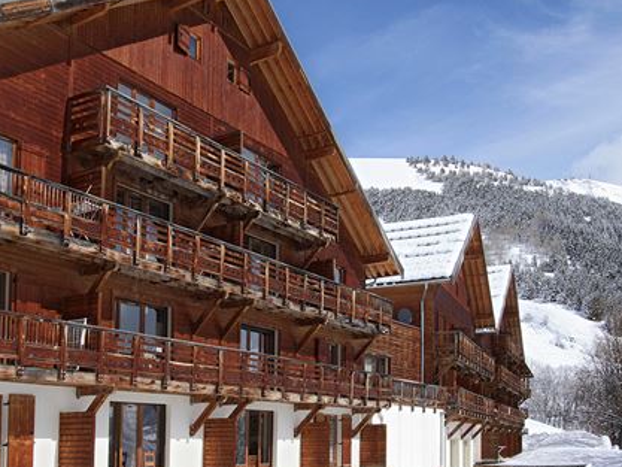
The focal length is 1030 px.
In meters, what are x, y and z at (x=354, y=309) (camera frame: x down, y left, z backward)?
(2.76, -1.57, -37.59)

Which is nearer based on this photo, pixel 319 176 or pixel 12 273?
pixel 12 273

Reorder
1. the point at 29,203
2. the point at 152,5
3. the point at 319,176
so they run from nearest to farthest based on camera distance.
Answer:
the point at 29,203 < the point at 152,5 < the point at 319,176

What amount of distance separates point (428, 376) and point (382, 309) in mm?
12193

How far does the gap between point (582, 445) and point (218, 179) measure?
5432cm

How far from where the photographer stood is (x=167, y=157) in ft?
90.1

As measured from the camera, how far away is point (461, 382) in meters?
59.9

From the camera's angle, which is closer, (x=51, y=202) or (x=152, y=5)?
(x=51, y=202)

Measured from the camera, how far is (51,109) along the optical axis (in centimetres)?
2537

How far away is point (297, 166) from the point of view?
37.2 meters

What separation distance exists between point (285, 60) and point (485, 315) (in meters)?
34.3

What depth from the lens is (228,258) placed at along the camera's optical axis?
3042cm

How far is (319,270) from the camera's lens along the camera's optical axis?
38.5 meters

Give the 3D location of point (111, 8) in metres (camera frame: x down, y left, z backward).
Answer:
(-5.78, 5.13, -26.36)

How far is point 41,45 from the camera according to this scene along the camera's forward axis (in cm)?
2523

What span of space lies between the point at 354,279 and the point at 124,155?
1725 cm

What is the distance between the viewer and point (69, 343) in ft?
78.7

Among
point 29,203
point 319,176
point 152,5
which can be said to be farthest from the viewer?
point 319,176

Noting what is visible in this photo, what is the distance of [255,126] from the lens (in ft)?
114

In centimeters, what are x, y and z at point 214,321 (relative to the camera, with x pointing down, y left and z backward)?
(267, 294, -3132)

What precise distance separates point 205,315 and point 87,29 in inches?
352

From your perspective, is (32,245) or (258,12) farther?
(258,12)

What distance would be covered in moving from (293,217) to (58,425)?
1236 centimetres
